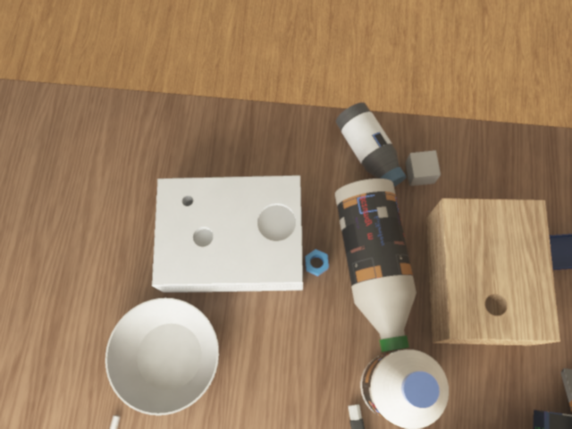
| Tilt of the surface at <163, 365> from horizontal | 0° |
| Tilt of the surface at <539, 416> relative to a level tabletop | 90° |
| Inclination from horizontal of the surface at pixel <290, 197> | 0° |
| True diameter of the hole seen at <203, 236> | 2 cm |
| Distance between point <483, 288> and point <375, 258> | 11 cm |
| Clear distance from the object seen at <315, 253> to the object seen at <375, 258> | 2 cm |
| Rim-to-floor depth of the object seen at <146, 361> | 4 cm |
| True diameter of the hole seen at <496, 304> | 2 cm |
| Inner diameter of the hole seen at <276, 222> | 4 cm |
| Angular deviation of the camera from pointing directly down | 16° |
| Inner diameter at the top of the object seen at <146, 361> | 12 cm |
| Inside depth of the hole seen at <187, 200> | 2 cm |
